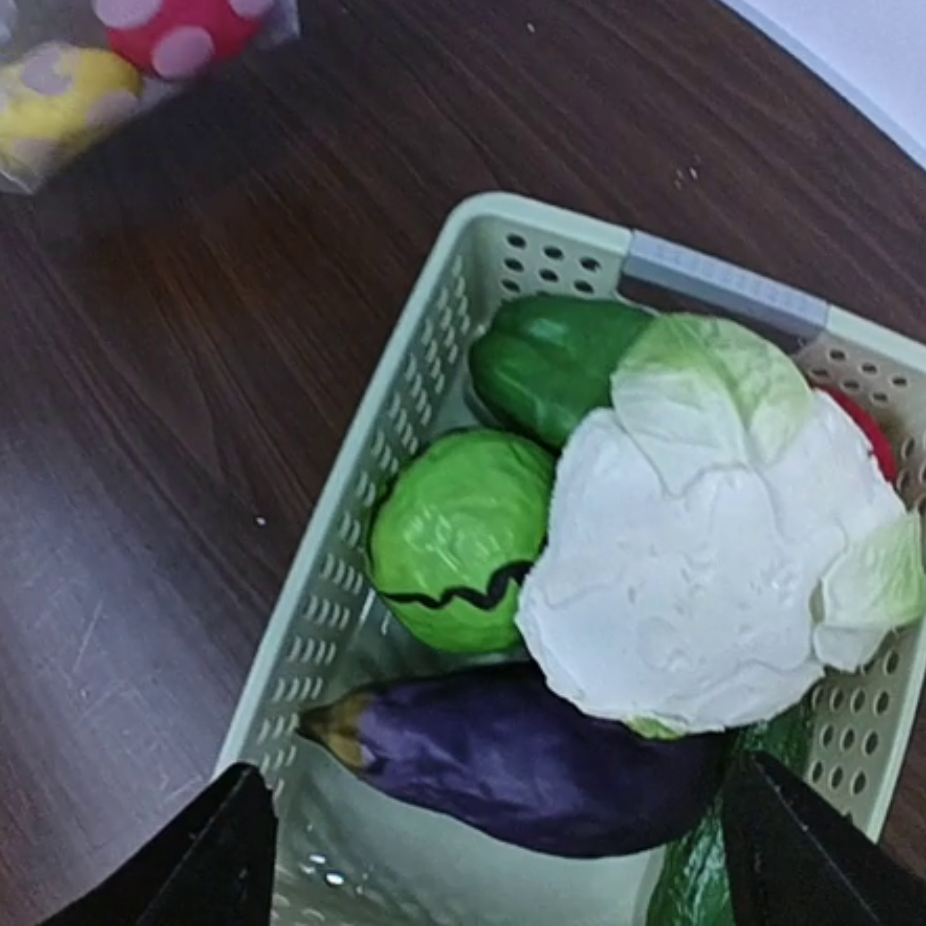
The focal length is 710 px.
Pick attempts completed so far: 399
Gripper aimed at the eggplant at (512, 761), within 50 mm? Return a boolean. False
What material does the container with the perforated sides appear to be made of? It appears to be made of plastic.
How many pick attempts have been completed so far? 399 pick attempts
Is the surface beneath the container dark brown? Yes, the surface beneath the container is dark brown.
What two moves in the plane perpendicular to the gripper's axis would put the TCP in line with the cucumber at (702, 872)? Right 77 mm, down 155 mm
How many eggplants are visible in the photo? There is one eggplant visible.
